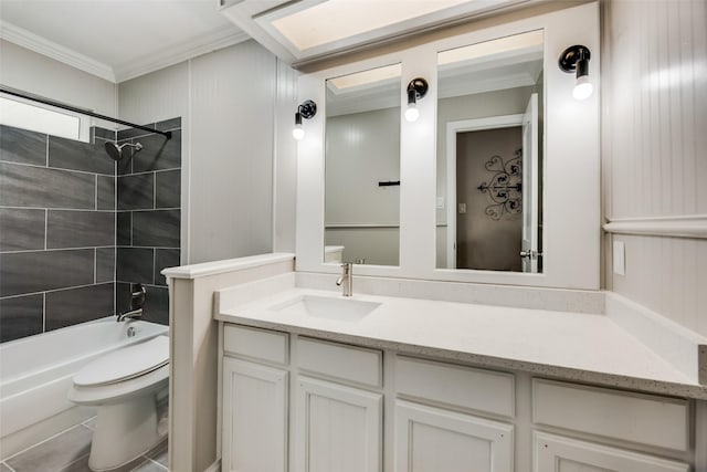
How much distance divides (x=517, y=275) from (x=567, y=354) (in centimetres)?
55

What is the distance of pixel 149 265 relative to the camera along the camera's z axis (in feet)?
7.93

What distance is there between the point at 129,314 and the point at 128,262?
463mm

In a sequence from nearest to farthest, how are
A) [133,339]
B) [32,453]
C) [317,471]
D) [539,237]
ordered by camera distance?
[317,471] → [539,237] → [32,453] → [133,339]

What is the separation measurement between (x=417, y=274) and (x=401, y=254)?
13 centimetres

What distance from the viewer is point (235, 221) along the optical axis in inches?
80.7

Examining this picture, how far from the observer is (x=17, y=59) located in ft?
6.81

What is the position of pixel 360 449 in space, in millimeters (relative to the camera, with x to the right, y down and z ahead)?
(25, 748, 1047)

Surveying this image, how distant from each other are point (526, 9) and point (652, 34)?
59cm

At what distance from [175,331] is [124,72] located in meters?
2.49

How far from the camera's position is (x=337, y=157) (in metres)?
1.77

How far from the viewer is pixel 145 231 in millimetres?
2445

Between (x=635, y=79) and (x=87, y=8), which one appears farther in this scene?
(x=87, y=8)

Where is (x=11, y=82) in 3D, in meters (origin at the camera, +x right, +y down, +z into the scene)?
(-2.35, -1.06, 2.05)

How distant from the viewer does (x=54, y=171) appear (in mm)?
2248

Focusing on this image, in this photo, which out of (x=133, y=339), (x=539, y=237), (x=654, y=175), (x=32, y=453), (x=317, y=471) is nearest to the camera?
(x=654, y=175)

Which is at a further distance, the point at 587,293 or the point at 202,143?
the point at 202,143

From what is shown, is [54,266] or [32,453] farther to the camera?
[54,266]

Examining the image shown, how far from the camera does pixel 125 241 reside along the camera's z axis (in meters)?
2.56

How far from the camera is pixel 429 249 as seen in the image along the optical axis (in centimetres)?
152

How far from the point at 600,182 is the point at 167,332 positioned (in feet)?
9.02

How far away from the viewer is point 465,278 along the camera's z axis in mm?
1451

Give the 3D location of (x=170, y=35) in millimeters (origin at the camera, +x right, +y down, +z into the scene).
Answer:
(-1286, -1406, 2100)
